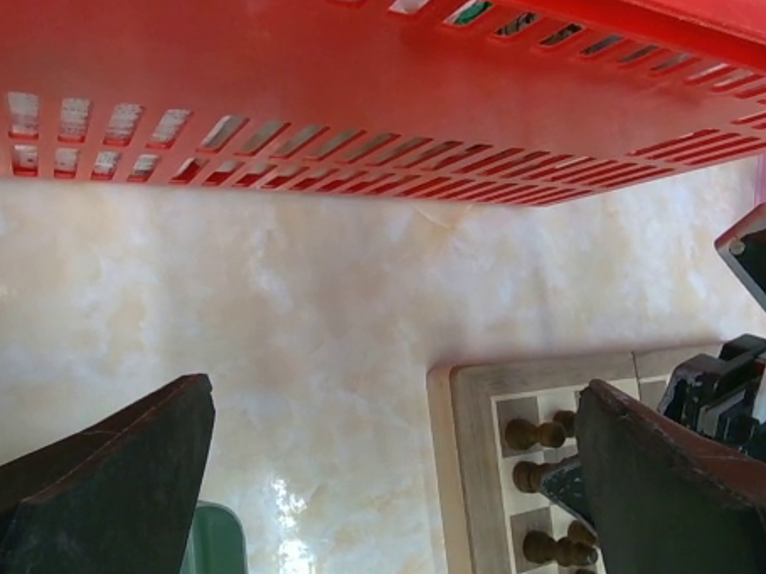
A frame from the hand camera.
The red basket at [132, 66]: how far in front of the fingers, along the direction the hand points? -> 77 mm
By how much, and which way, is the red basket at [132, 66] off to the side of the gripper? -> left by 68 mm
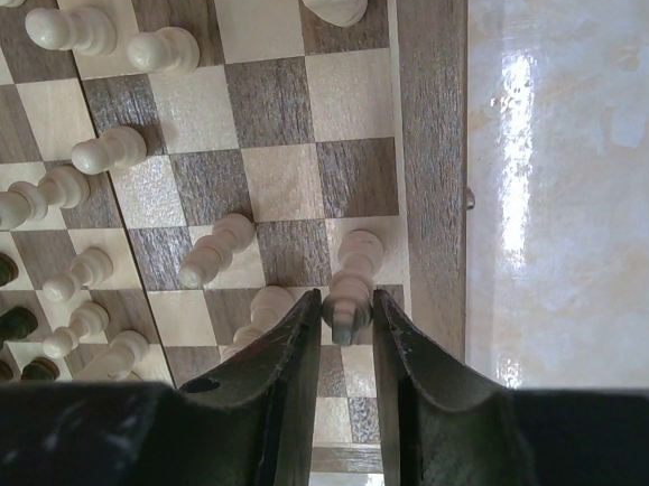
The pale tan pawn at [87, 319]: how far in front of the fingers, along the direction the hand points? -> 21 mm
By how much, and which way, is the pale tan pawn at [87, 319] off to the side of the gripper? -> left by 121 mm
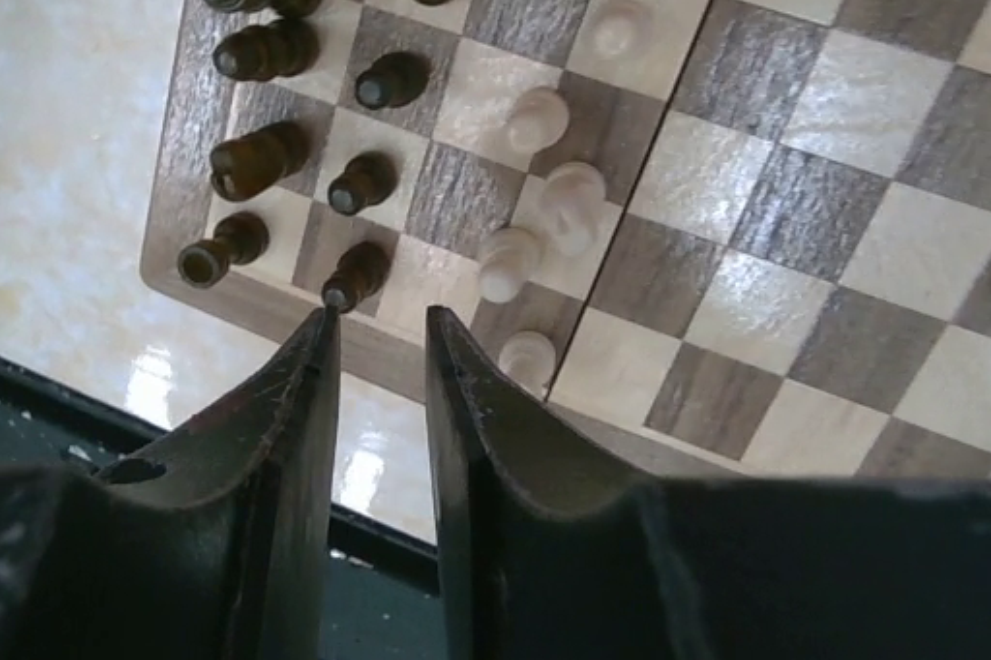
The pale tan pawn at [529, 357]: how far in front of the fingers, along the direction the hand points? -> 31 mm
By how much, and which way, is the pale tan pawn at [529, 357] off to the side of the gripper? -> right by 41 mm
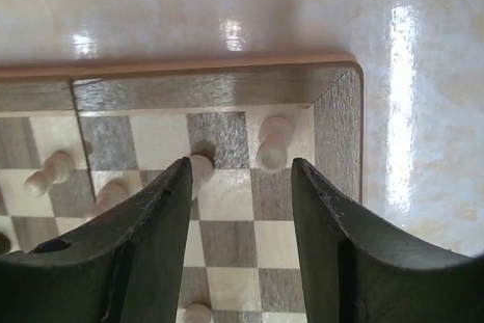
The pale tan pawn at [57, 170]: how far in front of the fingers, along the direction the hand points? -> 32 mm
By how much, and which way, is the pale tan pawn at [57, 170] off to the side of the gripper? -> left by 97 mm
